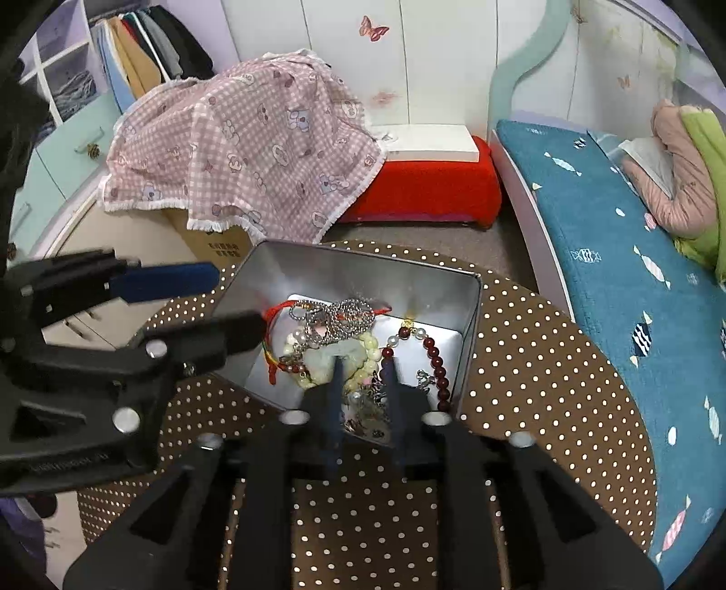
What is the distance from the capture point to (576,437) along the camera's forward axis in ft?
0.425

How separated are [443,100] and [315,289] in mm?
1237

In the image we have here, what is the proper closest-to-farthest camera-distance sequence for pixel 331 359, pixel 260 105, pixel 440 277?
pixel 440 277 → pixel 331 359 → pixel 260 105

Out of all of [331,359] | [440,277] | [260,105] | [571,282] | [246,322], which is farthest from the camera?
[260,105]

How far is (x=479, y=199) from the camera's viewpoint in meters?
1.026

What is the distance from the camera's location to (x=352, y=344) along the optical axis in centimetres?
18.9

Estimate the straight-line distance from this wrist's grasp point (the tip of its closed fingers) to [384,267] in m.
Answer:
0.061

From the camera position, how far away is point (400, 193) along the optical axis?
1069 millimetres

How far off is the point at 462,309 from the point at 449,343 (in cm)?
3.3

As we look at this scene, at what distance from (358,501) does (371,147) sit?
1.081m

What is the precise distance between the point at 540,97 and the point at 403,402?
4.683 feet

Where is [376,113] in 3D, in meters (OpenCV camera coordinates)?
(0.066, -0.844, 1.100)

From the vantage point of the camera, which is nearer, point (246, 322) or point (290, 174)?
point (246, 322)

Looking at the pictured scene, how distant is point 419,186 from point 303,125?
501mm

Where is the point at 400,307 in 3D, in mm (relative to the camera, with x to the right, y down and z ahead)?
(26, 8, 190)

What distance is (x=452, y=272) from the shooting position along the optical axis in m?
0.141

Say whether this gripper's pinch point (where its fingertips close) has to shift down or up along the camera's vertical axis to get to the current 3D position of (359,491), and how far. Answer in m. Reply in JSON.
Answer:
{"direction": "down", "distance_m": 0.083}

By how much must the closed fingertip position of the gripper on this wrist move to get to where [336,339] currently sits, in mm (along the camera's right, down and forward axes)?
(-19, -7, 60)

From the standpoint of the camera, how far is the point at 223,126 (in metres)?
0.524

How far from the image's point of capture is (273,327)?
210 millimetres

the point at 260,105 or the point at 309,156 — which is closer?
the point at 260,105

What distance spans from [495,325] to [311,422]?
0.160 metres

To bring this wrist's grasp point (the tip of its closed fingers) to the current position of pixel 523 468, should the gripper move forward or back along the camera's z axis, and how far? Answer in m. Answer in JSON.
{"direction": "back", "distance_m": 0.077}

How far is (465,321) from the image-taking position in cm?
17.2

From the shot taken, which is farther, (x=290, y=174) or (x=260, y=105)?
(x=290, y=174)

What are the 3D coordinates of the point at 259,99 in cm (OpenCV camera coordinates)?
(-29.2, -55.5, 61.2)

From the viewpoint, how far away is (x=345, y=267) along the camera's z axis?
0.172 m
